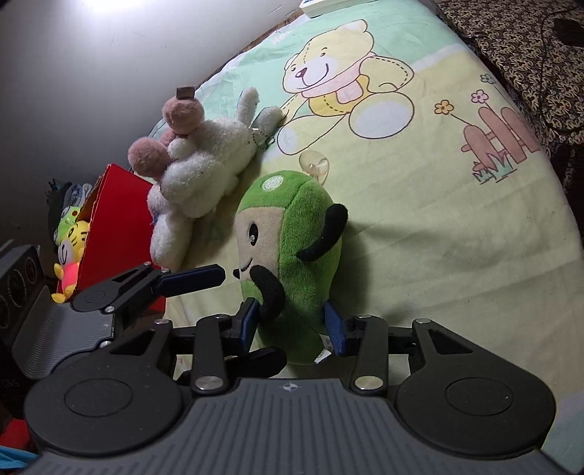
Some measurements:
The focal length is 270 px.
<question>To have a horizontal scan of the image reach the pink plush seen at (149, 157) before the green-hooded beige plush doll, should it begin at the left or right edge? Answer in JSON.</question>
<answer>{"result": "left"}</answer>
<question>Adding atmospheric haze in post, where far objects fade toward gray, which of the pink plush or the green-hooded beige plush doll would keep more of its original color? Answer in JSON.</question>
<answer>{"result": "the green-hooded beige plush doll"}</answer>
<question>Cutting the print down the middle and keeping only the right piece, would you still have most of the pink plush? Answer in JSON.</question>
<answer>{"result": "no"}</answer>
